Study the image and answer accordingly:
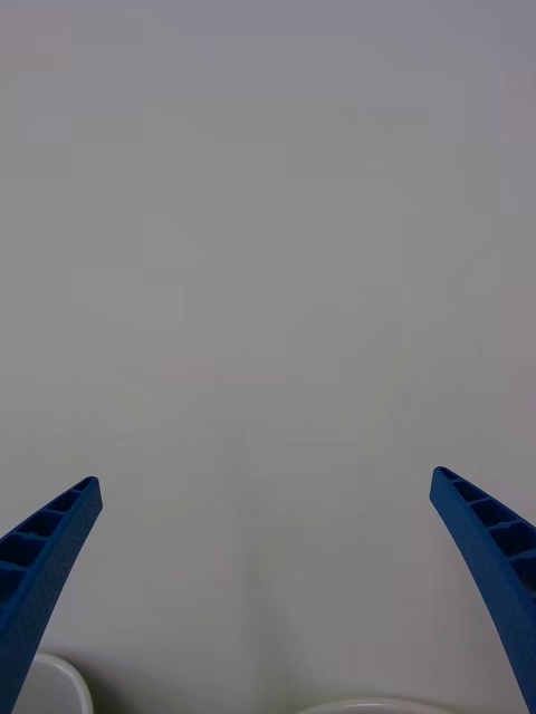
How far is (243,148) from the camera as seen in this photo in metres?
0.297

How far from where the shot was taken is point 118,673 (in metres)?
0.287

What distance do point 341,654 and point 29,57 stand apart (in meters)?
0.474

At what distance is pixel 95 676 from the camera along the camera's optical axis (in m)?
0.294

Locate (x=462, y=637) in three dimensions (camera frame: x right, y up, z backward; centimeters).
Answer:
(10.6, -15.1, -23.3)

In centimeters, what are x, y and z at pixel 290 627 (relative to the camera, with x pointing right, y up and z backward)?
(1.4, -15.8, -25.4)

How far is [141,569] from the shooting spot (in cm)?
27.7

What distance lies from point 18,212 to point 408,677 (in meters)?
0.400

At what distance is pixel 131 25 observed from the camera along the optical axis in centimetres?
32.7

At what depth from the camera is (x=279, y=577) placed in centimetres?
25.6

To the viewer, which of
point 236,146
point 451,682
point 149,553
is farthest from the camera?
point 236,146

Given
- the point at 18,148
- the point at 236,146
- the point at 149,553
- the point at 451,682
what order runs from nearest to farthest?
1. the point at 451,682
2. the point at 149,553
3. the point at 236,146
4. the point at 18,148

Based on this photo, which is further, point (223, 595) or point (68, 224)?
point (68, 224)

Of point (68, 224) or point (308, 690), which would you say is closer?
point (308, 690)

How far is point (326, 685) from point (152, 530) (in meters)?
0.136

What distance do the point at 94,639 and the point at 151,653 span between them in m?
0.042

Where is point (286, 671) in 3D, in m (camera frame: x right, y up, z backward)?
(0.012, -0.185, -0.256)

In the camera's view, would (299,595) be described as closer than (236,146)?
Yes

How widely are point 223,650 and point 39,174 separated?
35.5cm

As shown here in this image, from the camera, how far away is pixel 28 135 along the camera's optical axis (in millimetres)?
333

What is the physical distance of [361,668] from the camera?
0.807 feet

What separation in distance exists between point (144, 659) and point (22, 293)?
0.262 m

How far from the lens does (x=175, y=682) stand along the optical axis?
0.275 metres
